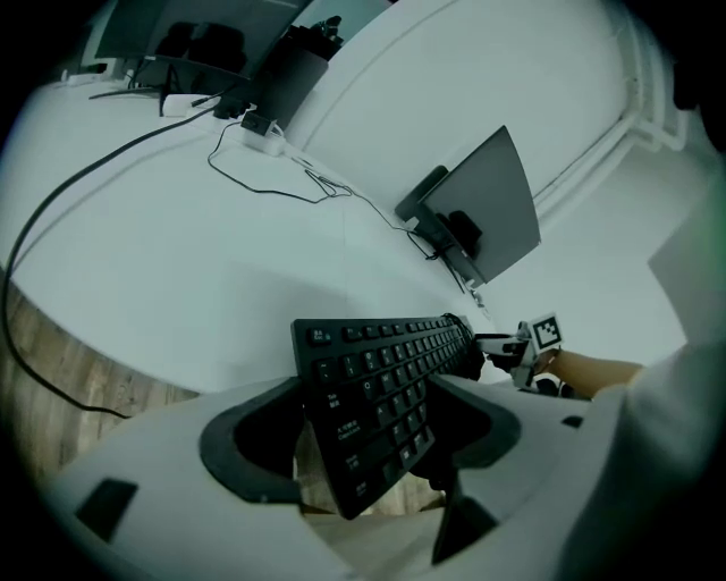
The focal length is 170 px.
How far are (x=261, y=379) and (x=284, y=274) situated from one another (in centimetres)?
9.2

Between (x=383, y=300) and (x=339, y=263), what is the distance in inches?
3.13

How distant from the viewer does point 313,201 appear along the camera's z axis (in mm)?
266

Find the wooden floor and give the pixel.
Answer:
(74, 362)

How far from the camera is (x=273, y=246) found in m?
0.158

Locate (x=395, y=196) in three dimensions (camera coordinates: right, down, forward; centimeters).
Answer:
(13.0, -37.6, 63.9)

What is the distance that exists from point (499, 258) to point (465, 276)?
0.758 ft

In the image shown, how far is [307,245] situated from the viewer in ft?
0.638

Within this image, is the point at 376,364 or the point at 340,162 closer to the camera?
the point at 376,364

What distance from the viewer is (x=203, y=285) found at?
0.310 feet

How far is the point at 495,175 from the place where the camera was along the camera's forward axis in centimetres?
39.7

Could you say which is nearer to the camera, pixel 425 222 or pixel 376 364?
pixel 376 364

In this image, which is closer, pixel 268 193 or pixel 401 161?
pixel 268 193

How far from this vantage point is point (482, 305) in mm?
872

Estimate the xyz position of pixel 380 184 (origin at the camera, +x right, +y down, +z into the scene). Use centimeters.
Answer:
(6.6, -40.3, 59.5)

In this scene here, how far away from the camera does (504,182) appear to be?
41.0 cm

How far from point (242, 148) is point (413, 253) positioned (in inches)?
19.23

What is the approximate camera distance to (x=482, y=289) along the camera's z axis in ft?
3.605
